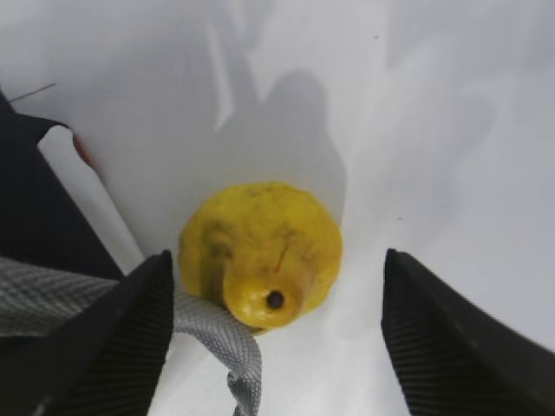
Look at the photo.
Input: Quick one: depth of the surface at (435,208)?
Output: Approximately 217 mm.
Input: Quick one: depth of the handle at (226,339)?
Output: Approximately 141 mm.
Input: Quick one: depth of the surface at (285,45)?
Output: Approximately 219 mm.
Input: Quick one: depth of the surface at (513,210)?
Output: Approximately 209 mm.
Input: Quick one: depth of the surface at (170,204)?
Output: Approximately 246 mm.
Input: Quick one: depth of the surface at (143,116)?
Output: Approximately 240 mm.
